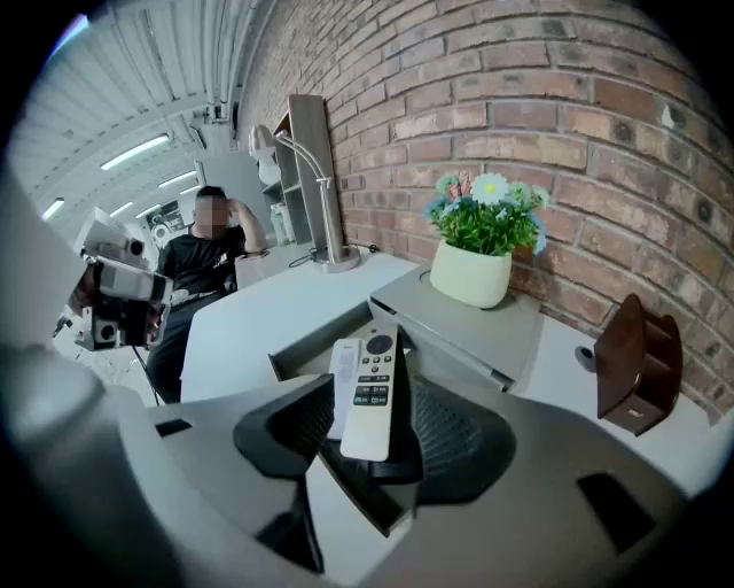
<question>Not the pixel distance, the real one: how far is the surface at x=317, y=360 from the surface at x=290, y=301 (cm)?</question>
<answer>19.5</answer>
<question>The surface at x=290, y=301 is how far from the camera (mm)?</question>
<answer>386</answer>
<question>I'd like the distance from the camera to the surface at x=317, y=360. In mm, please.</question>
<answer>244</answer>
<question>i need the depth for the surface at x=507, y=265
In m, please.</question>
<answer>0.204</answer>
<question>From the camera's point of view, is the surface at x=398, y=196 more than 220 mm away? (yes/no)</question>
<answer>yes</answer>
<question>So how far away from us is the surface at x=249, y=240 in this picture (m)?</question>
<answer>0.821</answer>
